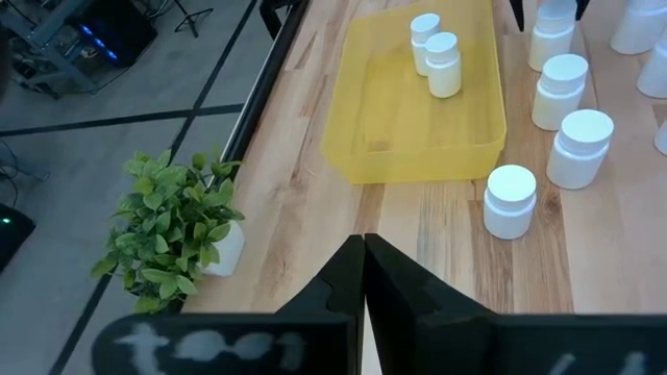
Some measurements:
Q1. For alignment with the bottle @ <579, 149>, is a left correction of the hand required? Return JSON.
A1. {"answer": false}

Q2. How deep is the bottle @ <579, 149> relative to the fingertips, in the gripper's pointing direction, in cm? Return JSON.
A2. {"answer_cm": 17.7}

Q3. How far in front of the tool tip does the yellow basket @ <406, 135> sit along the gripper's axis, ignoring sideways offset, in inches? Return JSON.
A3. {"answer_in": 12.8}

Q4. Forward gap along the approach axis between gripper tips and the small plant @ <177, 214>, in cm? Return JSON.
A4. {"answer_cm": 19.7}

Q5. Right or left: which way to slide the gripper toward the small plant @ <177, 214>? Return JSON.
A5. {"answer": "left"}

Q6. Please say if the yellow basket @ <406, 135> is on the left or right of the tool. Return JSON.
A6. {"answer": "right"}

